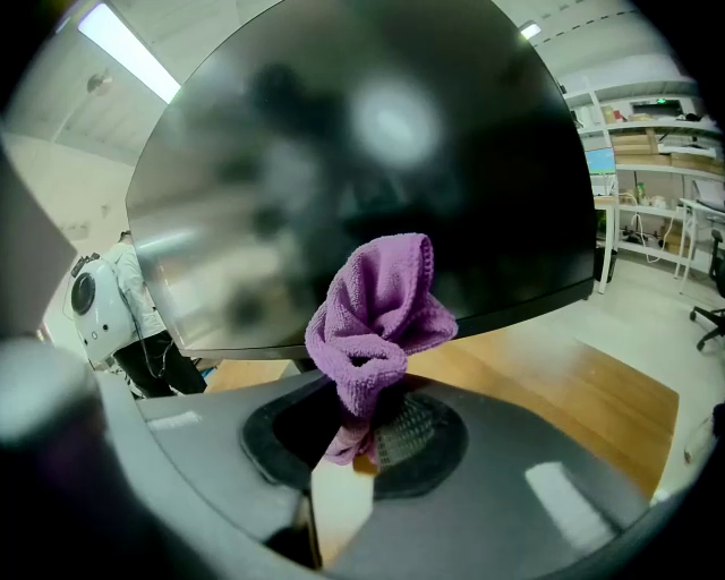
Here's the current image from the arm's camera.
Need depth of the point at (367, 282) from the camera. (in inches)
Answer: Maybe 3.9 in.
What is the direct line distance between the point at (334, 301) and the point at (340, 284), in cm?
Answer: Just about 1.0 cm.
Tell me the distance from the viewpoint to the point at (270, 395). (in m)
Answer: 0.067 m from the camera.
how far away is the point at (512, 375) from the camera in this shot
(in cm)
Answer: Somewhere near 18.4 cm.
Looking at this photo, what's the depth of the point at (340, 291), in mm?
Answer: Estimated at 96 mm.
